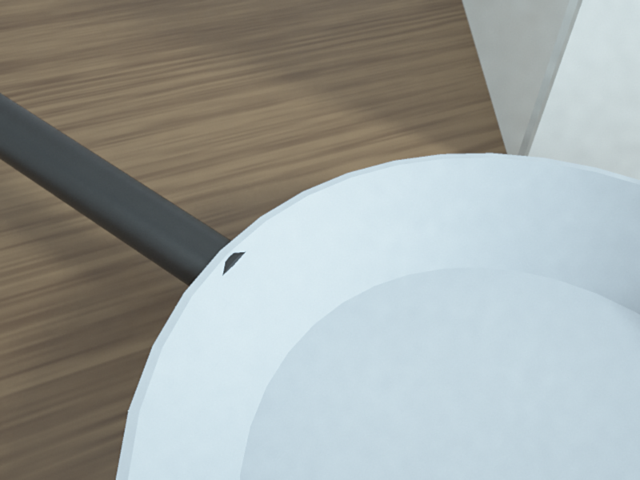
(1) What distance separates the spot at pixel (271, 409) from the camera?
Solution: It's roughly 201 millimeters from the lens.
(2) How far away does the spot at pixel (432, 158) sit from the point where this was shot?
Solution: Maybe 236 millimeters.
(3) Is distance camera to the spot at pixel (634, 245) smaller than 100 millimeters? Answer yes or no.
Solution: no
